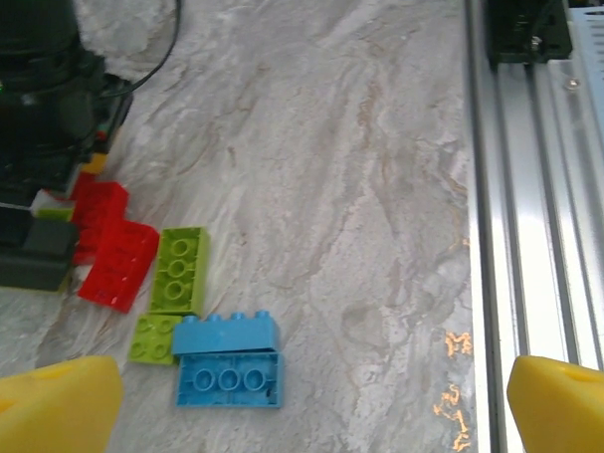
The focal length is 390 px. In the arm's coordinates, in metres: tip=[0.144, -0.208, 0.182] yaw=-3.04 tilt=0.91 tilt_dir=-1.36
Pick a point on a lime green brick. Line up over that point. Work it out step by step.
Lime green brick: at (184, 247)
Spot straight below the gripper: (349, 408)
Gap right in the picture ≈ -0.117 m
Gap up in the picture ≈ 0.108 m
Picture right, in the arm's axes = (cos(yaw), sin(yaw)) = (cos(-3.04), sin(-3.04)) = (-0.995, -0.101)
Picture up, in the arm's axes = (-sin(yaw), cos(yaw)) = (0.101, -0.995)
Move = gap right × picture right + gap up × picture up = -0.117 × (-0.995, -0.101) + 0.108 × (0.101, -0.995) = (0.127, -0.096) m
Target = tip + move = (0.144, -0.208) + (0.127, -0.096) = (0.271, -0.304) m
Distance to move = √(0.127² + (-0.096)²) = 0.159 m
Lined up before the move (within 0.02 m)? 0.159 ≥ 0.02, so no
